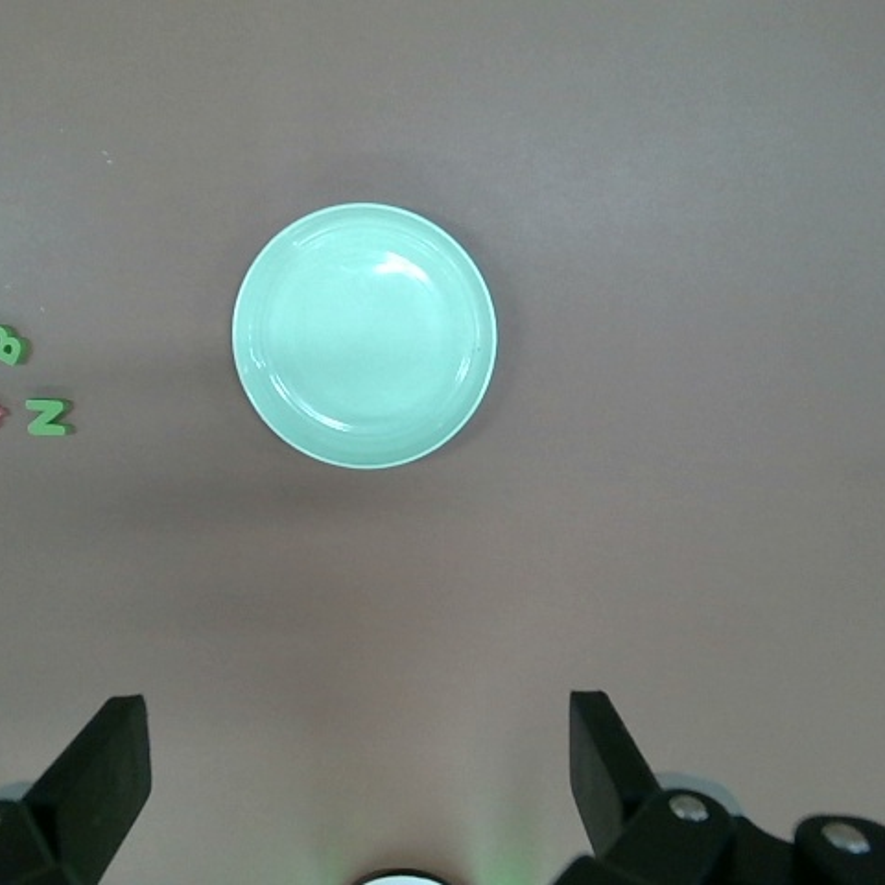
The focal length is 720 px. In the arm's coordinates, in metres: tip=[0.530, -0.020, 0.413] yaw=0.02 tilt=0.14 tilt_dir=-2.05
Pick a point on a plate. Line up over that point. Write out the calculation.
Plate: at (362, 312)
Going straight down, the gripper lands at: (421, 399)
Gap right in the picture: about -0.046 m
Gap up in the picture: about 0.068 m
Picture right, in the arm's axes = (cos(yaw), sin(yaw)) = (cos(0.02), sin(0.02)) = (1.000, 0.020)
Picture up, in the arm's axes = (-sin(yaw), cos(yaw)) = (-0.020, 1.000)
Move = gap right * picture right + gap up * picture up = -0.046 * (1.000, 0.020) + 0.068 * (-0.020, 1.000) = (-0.047, 0.067) m
Goal = tip + move = (0.530, -0.020) + (-0.047, 0.067) = (0.483, 0.047) m
Distance to move = sqrt((-0.047)^2 + 0.067^2) = 0.082 m
Lined up already (within 0.02 m)? 0.082 >= 0.02, so no
